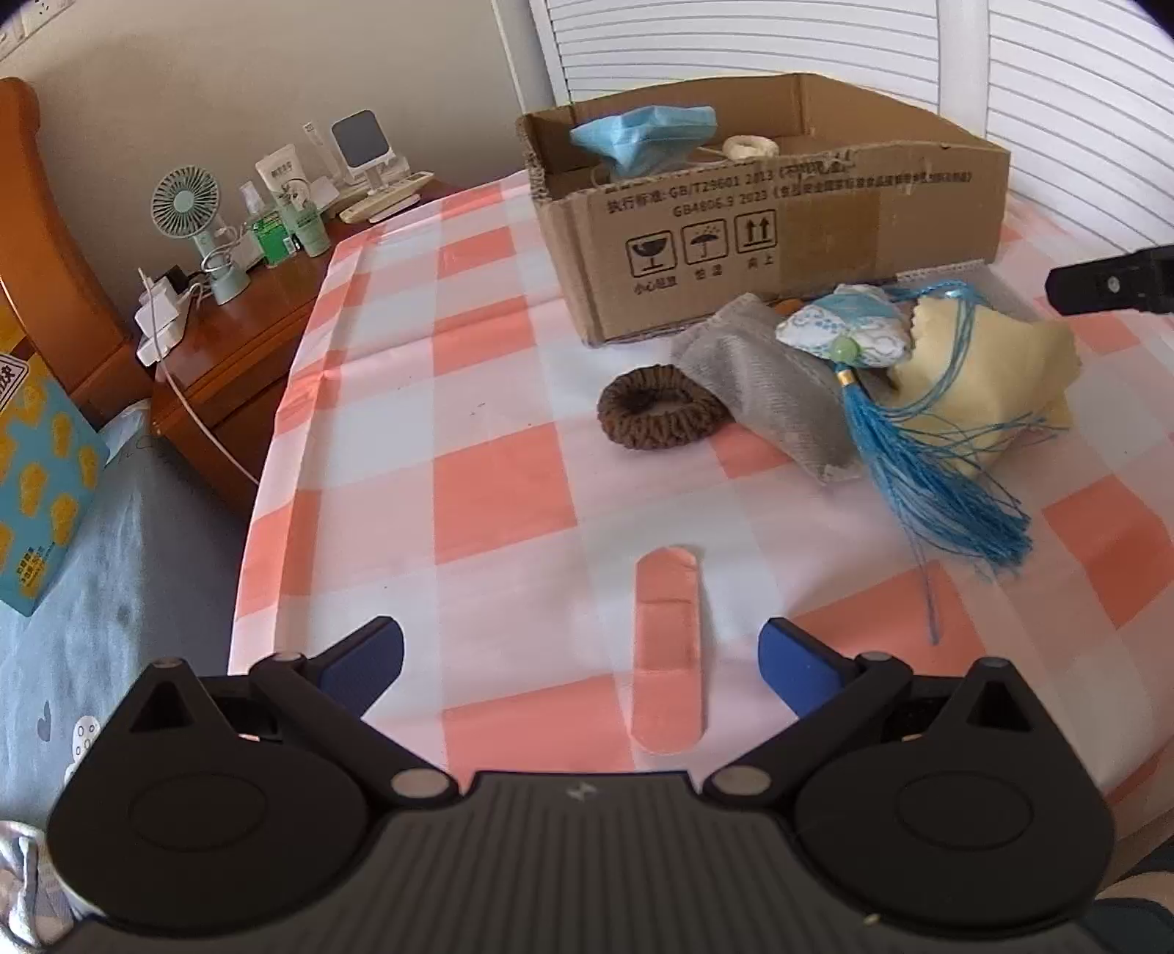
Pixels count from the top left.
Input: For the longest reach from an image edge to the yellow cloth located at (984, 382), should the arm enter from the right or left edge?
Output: left
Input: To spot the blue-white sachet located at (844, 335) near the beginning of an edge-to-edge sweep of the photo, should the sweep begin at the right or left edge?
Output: right
